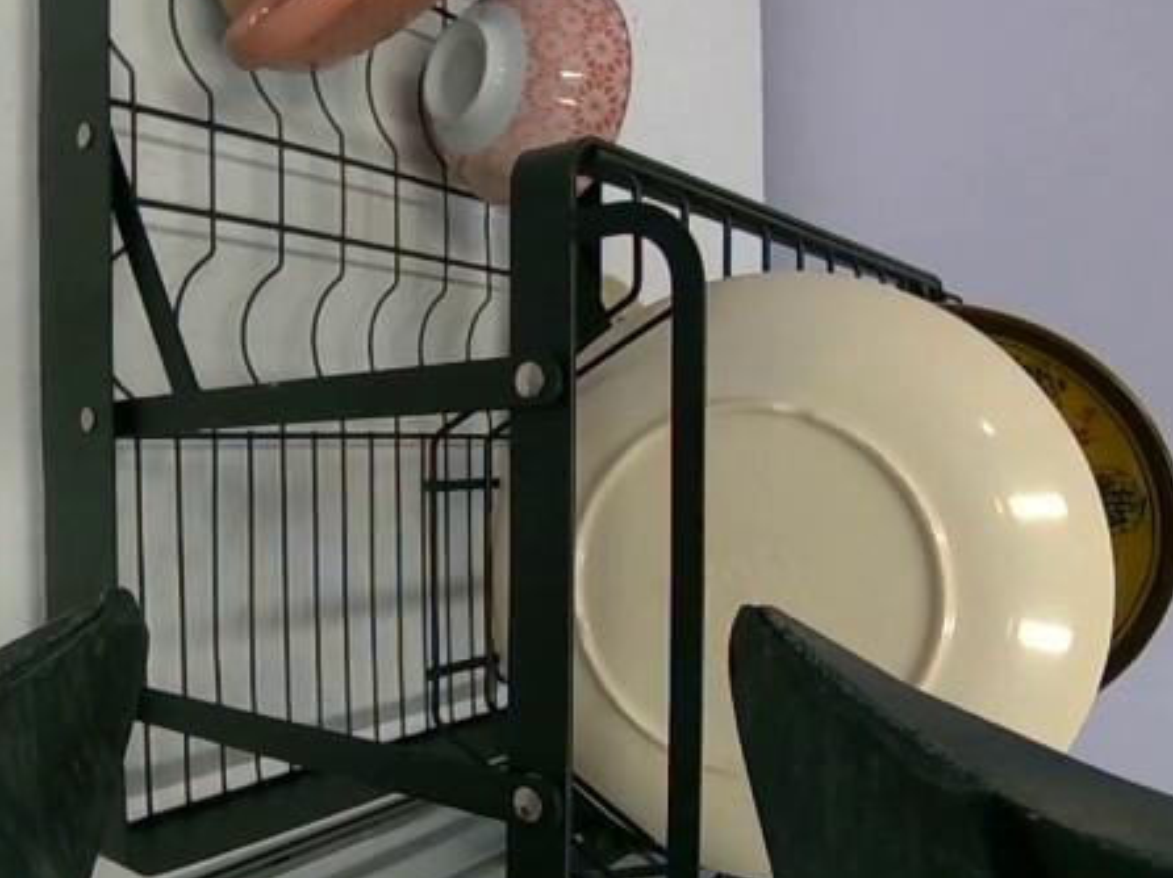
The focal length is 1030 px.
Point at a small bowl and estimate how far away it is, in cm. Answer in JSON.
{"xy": [527, 72], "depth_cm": 45.9}
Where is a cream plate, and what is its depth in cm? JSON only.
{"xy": [903, 492], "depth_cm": 22.3}
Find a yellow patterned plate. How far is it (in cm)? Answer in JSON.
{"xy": [1119, 437], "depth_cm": 30.7}
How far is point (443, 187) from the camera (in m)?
0.524
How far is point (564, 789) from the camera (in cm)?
23.0
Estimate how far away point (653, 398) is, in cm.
24.7
